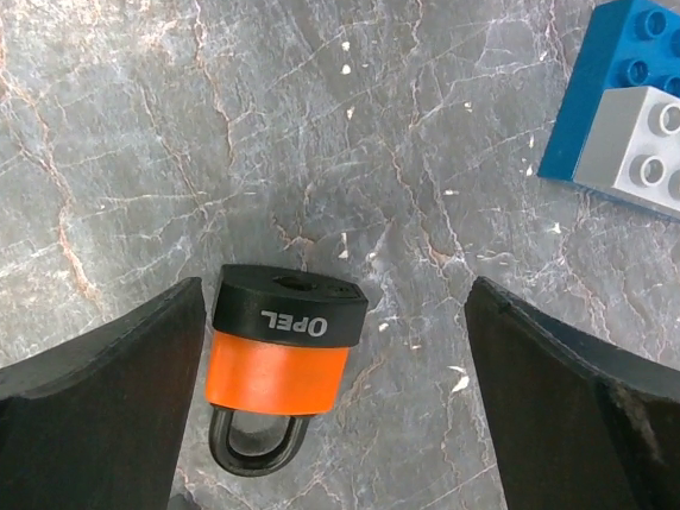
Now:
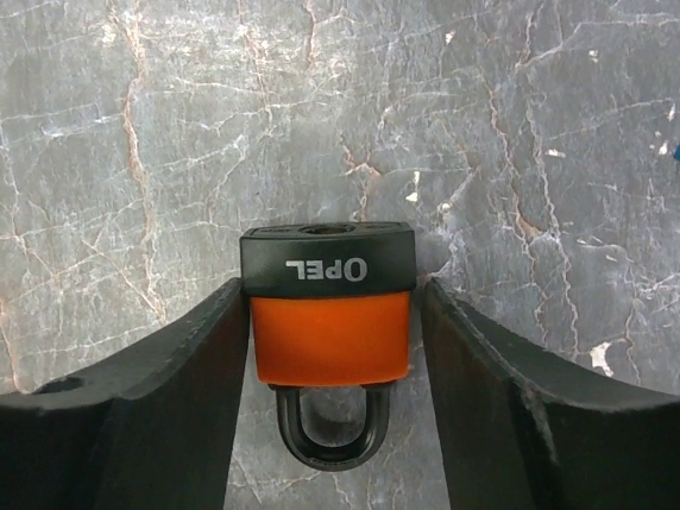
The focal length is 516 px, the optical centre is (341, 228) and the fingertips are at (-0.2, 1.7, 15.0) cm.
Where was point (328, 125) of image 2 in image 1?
[260, 211]
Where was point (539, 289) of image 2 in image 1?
[454, 300]
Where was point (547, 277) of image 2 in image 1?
[459, 289]
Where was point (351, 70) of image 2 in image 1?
[270, 158]
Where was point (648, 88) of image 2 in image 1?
[512, 125]
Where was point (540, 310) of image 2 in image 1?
[458, 316]
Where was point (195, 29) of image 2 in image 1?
[113, 148]
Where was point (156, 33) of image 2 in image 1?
[73, 160]
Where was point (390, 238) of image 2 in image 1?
[349, 306]
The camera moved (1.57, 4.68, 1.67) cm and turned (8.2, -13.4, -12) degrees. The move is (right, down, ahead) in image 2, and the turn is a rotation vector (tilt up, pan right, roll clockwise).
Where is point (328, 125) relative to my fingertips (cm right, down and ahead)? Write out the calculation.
Match in image 1: (260, 211)
Lens distortion: small
Corrected for the turn = (260, 211) rotated by (-8.2, 13.4, 12) degrees = (378, 281)
Shift in y = 281 - 125 = 156 px
Pixels from centre = 281 - 228 = 53 px
Depth = (focal length · move down - pixels from centre · move ahead) / shift = (516 · 4.68 - 53 · 1.67) / 156 = (2414.88 - 88.51) / 156 = 2326.37 / 156 = 14.9 cm
Right of the camera = (x - centre x) · depth / focal length = (328 - 341) · 14.9 / 516 = -0.4 cm
Down from the camera = (y - centre y) · depth / focal length = (125 - 228) · 14.9 / 516 = -3.0 cm
From the fingertips = (right, down, depth) - fingertips = (-0.4, -3.0, 14.9) - (-0.2, 1.7, 15.0) = (-0.2, -4.7, -0.1) cm
Between the fingers? no
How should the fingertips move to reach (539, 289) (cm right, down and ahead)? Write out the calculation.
Match in image 1: (454, 300)
Lens distortion: small
Corrected for the turn = (454, 300) rotated by (-8.2, 13.4, 12) degrees = (567, 425)
Shift in y = 425 - 289 = 136 px
Pixels from centre = 425 - 228 = 197 px
Depth = (focal length · move down - pixels from centre · move ahead) / shift = (516 · 4.68 - 197 · 1.67) / 136 = (2414.88 - 328.99) / 136 = 2085.89 / 136 = 15.3 cm
Right of the camera = (x - centre x) · depth / focal length = (539 - 341) · 15.3 / 516 = 5.9 cm
Down from the camera = (y - centre y) · depth / focal length = (289 - 228) · 15.3 / 516 = 1.8 cm
From the fingertips = (right, down, depth) - fingertips = (5.9, 1.8, 15.3) - (-0.2, 1.7, 15.0) = (6.1, 0.1, 0.3) cm
Between the fingers? no
